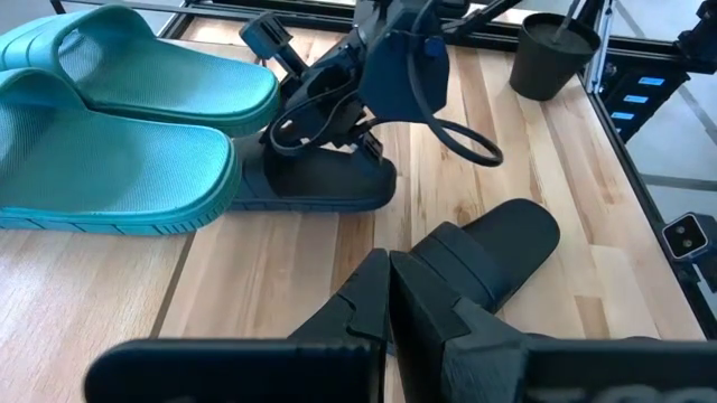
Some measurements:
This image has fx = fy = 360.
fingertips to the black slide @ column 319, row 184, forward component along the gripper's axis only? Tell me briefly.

Estimated 28.4 centimeters.

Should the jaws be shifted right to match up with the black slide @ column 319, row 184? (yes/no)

no

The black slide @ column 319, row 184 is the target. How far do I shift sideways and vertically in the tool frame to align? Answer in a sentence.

Go 5.6 centimeters to the left and 5.8 centimeters down.

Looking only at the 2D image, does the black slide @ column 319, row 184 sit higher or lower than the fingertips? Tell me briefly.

The black slide @ column 319, row 184 is higher in the 2D image.

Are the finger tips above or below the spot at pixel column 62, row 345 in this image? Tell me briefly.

The finger tips appear above the spot at pixel column 62, row 345 in the image.

